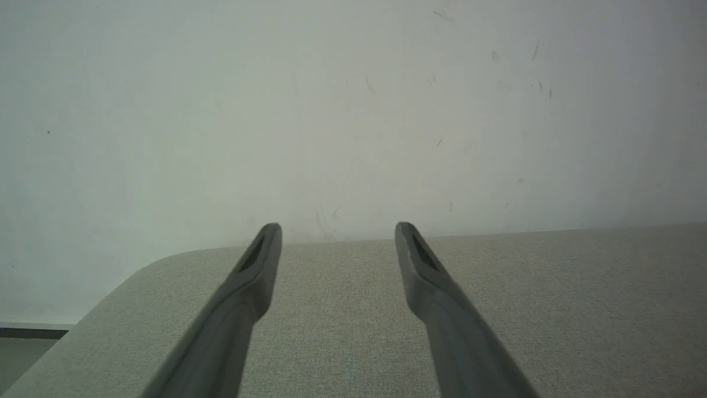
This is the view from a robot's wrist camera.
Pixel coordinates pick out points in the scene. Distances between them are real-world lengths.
From the spot at (311, 315) to the spot at (312, 360) it is two inches.
A string stretched from the spot at (481, 47) to the spot at (81, 240) would measure thirty-five inches.
Of the spot at (312, 360) and the spot at (81, 240), the camera is closer to the spot at (312, 360).
Along the camera's viewing axis, the spot at (179, 185) is twenty-one inches out.
The distance from the camera to the spot at (265, 359) is ten inches.
